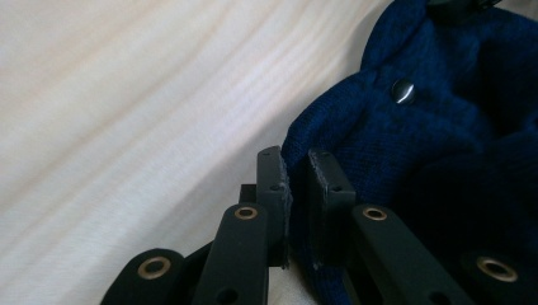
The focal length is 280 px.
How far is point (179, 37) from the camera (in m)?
0.15
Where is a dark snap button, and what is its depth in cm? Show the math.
Position in the image: (402, 90)
Opposite edges: (403, 79), (403, 103)
Size in pixels = 103 − 79 = 24 px
Real size ≈ 1.2 cm
Depth = focal length × real size / size in pixels = 280 × 1.2 / 24 = 14.0 cm
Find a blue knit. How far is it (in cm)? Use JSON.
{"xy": [444, 127], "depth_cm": 12.3}
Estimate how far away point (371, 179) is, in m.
0.11
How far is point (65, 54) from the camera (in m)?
0.14
